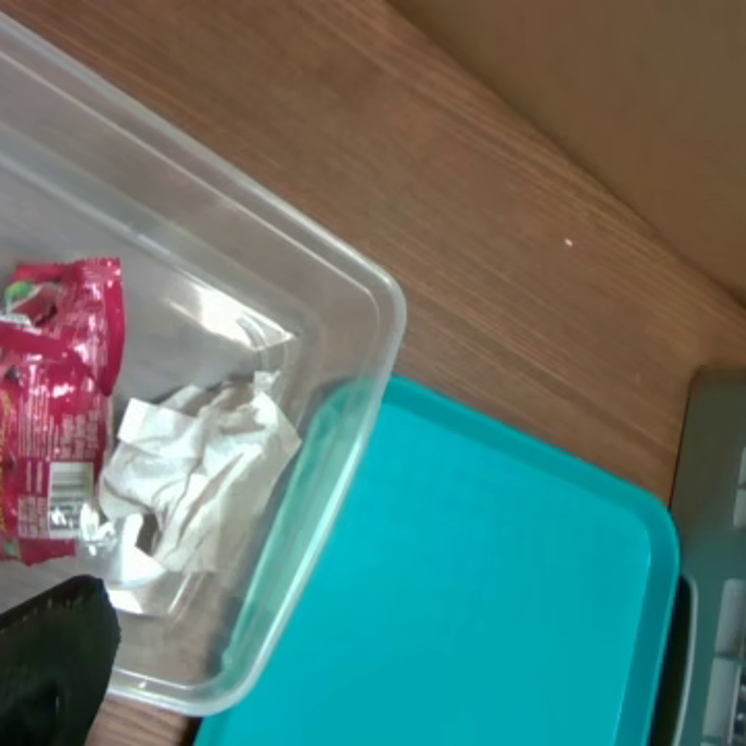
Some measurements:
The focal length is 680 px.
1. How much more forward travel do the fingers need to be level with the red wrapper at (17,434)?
It's 168 mm.
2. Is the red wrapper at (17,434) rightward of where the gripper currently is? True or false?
false
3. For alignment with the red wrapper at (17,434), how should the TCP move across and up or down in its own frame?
You'd move 174 mm to the left and 72 mm down.
